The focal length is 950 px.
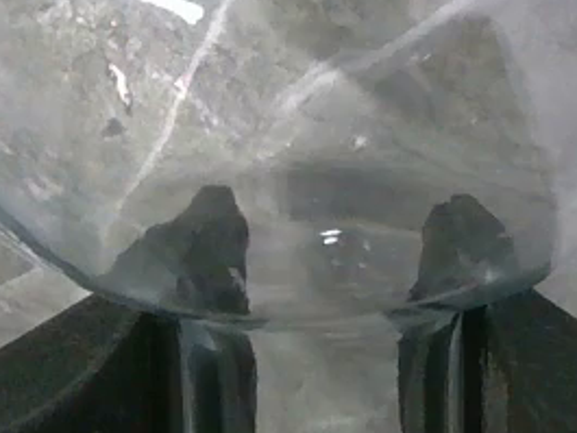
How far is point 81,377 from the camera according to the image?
86 millimetres

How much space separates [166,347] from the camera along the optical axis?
10.4 centimetres

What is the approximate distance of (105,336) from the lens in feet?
0.318

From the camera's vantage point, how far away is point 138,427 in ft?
0.305

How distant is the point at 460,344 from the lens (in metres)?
0.106

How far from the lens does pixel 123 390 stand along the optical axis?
8.8 cm

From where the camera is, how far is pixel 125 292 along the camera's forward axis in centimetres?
9.9

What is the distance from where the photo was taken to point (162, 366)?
102 mm
